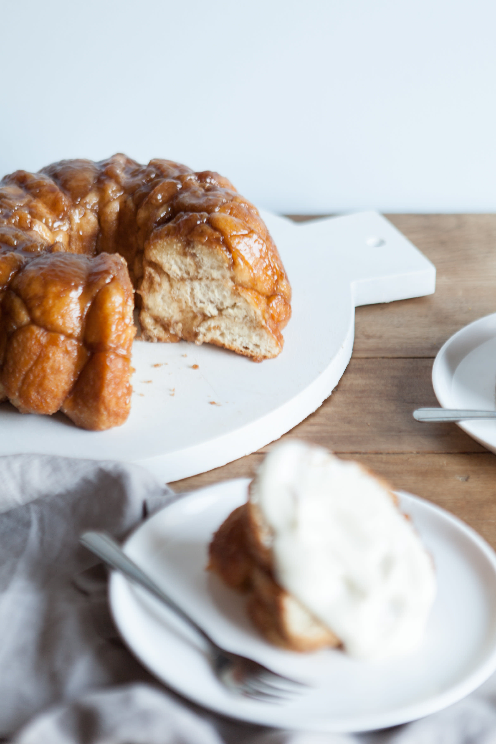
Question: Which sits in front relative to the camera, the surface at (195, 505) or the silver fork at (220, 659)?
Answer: silver fork at (220, 659)

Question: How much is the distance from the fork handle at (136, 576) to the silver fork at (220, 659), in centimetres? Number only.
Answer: 6.1

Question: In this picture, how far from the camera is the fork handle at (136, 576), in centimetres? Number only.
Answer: 55.6

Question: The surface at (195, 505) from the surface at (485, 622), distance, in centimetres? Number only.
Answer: 17.1

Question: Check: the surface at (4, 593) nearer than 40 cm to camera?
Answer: no

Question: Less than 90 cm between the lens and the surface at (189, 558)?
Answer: yes

